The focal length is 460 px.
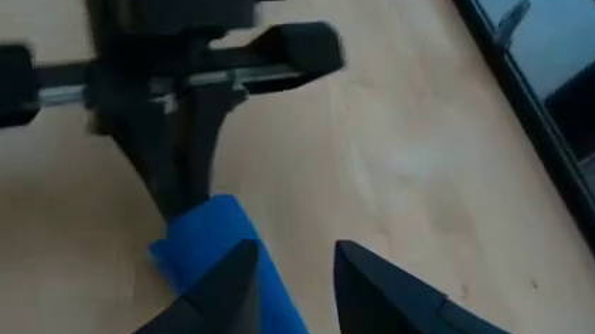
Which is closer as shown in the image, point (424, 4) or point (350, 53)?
point (350, 53)

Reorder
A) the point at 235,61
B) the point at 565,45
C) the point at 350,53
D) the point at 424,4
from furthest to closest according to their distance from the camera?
the point at 565,45 > the point at 424,4 > the point at 350,53 > the point at 235,61

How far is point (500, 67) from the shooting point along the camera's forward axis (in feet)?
1.688

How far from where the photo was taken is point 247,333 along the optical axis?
77 millimetres

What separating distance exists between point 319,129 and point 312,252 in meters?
0.105

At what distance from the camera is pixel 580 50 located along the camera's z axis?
293.9 centimetres

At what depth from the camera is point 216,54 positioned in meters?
0.219

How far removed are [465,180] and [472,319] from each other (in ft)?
1.129

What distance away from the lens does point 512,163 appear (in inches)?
17.26

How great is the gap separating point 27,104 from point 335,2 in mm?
355

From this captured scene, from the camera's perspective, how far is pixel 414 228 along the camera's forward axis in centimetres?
33.6

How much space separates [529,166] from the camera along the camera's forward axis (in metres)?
0.448

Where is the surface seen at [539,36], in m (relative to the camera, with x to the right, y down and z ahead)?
(1.391, -0.759, 2.811)

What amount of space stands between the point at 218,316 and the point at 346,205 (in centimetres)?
25.8

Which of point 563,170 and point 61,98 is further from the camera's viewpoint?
point 563,170

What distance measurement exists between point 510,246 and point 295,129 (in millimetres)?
192

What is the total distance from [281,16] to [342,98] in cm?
9.6

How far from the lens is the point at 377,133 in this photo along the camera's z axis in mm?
378

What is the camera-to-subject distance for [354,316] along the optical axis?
3.48 inches

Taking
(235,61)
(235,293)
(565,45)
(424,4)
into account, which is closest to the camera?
(235,293)

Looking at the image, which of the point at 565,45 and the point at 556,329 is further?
the point at 565,45

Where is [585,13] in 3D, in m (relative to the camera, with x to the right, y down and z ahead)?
(1.966, -1.054, 3.354)

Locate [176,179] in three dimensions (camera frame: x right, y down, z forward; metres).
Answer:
(-0.058, 0.006, 0.215)
